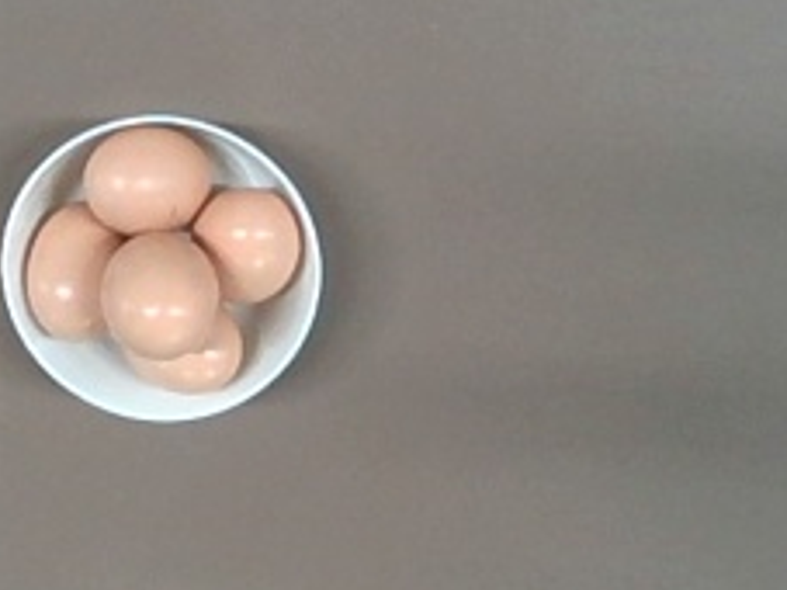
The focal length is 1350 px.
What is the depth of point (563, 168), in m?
0.529
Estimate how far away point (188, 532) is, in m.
0.589
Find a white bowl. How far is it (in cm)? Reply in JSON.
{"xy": [95, 373], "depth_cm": 52.0}
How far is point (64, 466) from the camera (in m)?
0.582
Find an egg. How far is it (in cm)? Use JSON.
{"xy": [164, 286], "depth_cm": 47.7}
